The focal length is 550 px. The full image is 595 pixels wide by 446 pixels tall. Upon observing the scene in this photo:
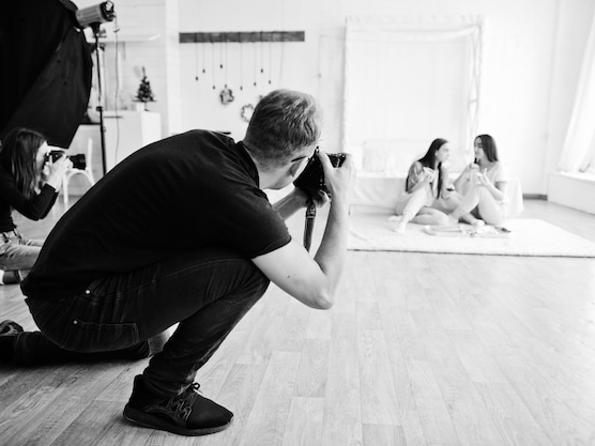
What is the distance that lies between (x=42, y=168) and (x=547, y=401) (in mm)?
2235

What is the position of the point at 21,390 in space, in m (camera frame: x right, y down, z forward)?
(-0.79, 0.48, 1.59)

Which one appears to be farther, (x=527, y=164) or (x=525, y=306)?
(x=527, y=164)

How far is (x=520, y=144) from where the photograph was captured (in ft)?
21.6

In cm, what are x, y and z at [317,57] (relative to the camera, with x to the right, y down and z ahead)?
(24, -200, 670)

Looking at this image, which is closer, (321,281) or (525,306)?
(321,281)

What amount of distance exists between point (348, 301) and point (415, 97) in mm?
4630

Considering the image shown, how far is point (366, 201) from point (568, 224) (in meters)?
1.76

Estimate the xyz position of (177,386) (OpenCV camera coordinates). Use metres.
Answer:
(-0.30, 0.41, 1.38)

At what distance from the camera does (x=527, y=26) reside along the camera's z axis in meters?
6.34

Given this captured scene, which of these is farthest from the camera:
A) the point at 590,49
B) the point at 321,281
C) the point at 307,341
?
the point at 590,49

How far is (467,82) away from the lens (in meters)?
6.45

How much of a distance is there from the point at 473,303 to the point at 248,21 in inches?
207

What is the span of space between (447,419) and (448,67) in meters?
5.70

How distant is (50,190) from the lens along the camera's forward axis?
257cm

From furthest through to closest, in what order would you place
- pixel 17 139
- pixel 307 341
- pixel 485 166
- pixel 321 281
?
1. pixel 485 166
2. pixel 17 139
3. pixel 307 341
4. pixel 321 281

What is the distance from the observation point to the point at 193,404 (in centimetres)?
142

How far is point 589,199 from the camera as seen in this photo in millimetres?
5446

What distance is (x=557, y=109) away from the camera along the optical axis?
647 centimetres

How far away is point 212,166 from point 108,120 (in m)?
5.31

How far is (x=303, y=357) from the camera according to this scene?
1.86 meters

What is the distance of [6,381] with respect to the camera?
1.66 metres

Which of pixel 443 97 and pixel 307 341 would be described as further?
pixel 443 97
